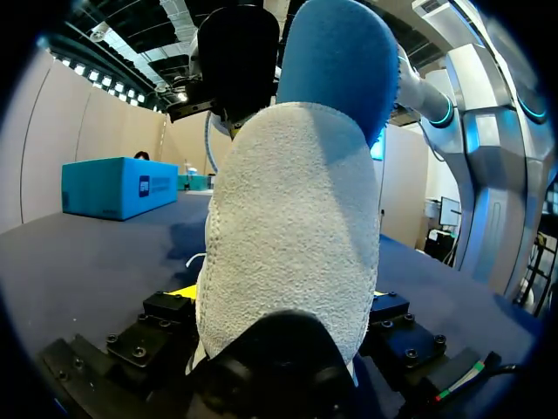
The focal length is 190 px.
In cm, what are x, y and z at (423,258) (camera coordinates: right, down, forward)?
(28.3, 8.7, 26.7)

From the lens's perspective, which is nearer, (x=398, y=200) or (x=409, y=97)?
(x=409, y=97)

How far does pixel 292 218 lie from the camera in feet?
0.167

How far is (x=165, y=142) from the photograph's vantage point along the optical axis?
223.3 centimetres

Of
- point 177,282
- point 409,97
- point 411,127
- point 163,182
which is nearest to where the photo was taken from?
point 177,282

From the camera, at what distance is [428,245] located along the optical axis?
1.833 meters

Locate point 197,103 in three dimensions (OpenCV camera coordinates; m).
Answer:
(-0.067, -0.092, 0.124)

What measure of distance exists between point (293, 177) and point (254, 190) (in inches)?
0.47

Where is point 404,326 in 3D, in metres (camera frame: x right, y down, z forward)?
(0.050, 0.044, 0.048)

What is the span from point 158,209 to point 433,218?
312.5 centimetres

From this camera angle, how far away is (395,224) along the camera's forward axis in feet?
7.254

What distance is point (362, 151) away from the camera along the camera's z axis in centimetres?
5.8

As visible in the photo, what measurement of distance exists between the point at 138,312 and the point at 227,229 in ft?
0.414

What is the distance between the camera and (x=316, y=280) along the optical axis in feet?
0.157

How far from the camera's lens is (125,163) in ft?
0.940

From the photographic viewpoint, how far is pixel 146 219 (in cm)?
34.7

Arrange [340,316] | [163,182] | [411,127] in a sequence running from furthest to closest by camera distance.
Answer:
[411,127], [163,182], [340,316]

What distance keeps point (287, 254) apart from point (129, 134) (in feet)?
9.121

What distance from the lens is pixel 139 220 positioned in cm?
32.9

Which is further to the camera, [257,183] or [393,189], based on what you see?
[393,189]

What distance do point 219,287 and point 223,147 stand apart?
7.980ft

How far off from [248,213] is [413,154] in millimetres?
2896

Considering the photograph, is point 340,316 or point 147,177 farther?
point 147,177
